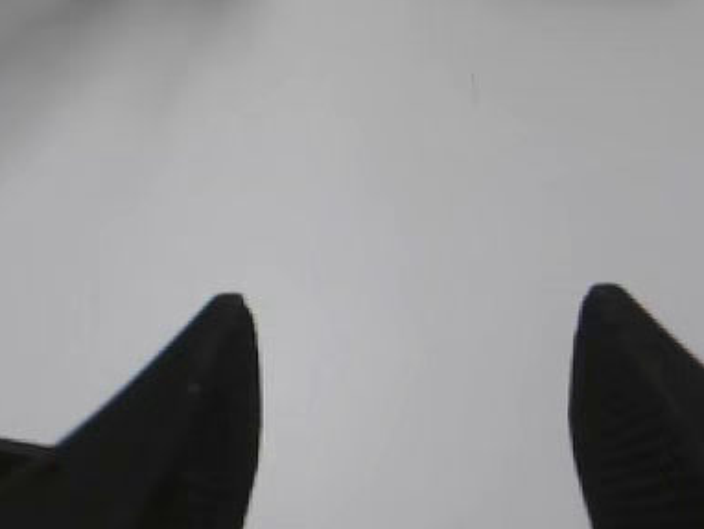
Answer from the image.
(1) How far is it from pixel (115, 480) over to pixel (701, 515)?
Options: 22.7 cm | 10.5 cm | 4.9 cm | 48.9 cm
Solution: 4.9 cm
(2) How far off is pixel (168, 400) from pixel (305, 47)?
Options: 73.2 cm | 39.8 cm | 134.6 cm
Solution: 39.8 cm
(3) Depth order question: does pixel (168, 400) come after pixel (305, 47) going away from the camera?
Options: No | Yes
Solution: No
